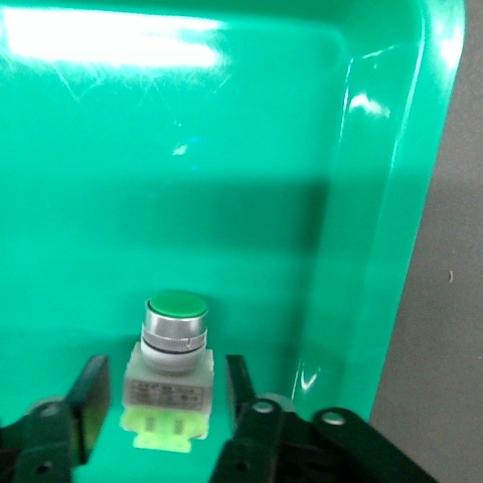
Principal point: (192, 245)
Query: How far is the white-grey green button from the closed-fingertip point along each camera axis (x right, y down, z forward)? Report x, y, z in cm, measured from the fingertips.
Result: (0.1, -1.1, -1.1)
